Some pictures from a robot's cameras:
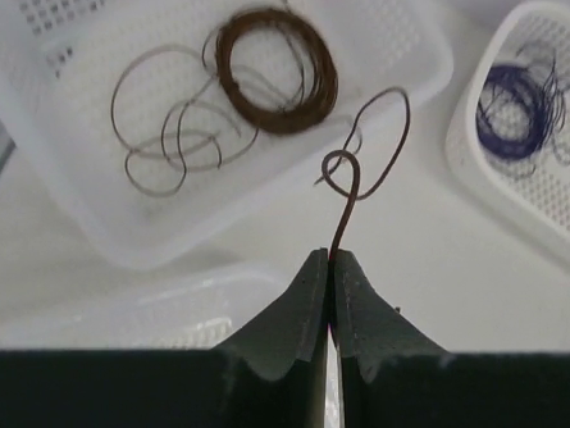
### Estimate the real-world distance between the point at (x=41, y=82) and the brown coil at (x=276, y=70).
around 21.2 cm

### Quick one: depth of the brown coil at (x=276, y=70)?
around 51.1 cm

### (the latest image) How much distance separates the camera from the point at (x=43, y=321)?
around 33.7 cm

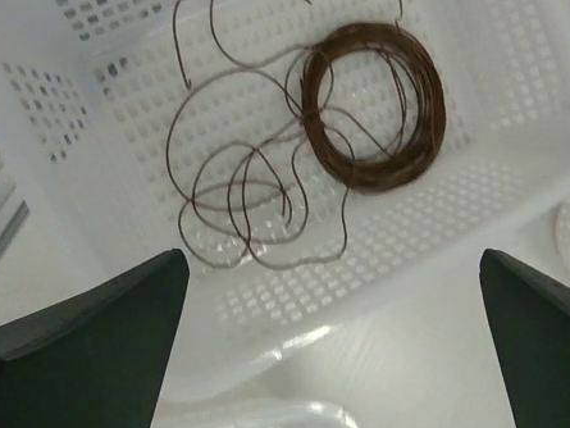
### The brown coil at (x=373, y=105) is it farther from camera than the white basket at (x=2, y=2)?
yes

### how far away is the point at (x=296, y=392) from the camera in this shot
around 40.9 cm

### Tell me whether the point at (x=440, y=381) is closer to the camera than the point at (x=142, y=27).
no

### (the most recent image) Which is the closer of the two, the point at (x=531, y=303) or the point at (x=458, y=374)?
the point at (x=531, y=303)

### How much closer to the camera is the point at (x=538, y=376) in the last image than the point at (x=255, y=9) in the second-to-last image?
40.2 cm

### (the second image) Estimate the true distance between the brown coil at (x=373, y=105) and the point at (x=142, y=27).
around 18.2 cm

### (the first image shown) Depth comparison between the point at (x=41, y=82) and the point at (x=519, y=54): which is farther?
the point at (x=519, y=54)

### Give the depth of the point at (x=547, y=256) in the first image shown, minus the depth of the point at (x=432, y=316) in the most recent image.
13.4 cm

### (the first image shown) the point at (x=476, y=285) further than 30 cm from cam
yes

